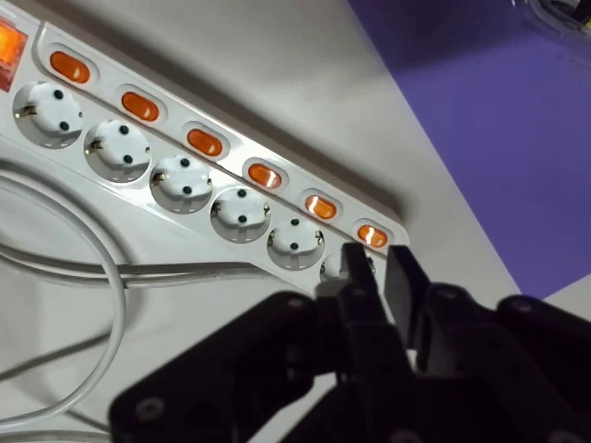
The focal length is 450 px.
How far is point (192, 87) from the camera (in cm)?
29.3
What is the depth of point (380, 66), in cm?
29.4
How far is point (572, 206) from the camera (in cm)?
34.0
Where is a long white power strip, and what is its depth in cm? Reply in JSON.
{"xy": [2, 68], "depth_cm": 25.0}
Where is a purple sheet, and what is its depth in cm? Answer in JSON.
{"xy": [560, 142], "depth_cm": 31.9}
